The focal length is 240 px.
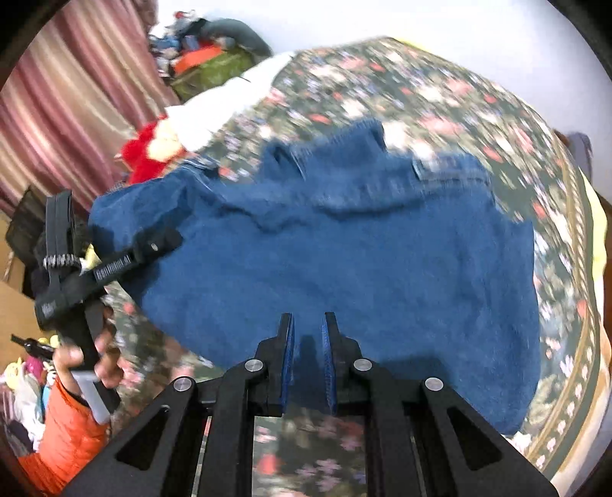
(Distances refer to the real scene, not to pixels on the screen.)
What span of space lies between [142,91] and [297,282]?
1831mm

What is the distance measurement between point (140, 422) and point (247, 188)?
204 mm

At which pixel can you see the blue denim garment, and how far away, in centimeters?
(344, 249), 17.4 centimeters

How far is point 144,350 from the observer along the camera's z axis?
0.263m

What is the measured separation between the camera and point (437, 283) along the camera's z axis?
150 millimetres

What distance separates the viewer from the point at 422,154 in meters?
0.222

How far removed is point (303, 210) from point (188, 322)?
0.131 metres

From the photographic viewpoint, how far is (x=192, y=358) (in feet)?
0.804

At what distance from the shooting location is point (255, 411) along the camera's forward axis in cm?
6.7

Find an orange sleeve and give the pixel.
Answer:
[65,428]

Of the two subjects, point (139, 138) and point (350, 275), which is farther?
point (139, 138)

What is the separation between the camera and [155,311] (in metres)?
0.167

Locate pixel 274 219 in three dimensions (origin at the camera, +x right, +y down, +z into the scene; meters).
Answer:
(-0.028, -0.032, 0.193)

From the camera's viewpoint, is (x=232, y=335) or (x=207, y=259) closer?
(x=232, y=335)

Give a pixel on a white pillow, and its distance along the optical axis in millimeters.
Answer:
(230, 103), 487 millimeters

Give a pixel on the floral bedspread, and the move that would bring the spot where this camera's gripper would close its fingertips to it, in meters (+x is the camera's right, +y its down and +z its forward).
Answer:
(440, 88), offset (0.286, -0.404, 0.218)

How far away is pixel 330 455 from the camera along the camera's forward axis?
0.131 meters

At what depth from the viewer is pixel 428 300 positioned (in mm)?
147

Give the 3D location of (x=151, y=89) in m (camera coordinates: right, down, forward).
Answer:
(-1.083, -1.168, 1.026)

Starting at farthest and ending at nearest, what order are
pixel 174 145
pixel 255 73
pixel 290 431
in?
pixel 255 73
pixel 174 145
pixel 290 431

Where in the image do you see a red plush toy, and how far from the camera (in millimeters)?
[147, 153], 446 millimeters

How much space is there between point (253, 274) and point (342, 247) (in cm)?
7.0
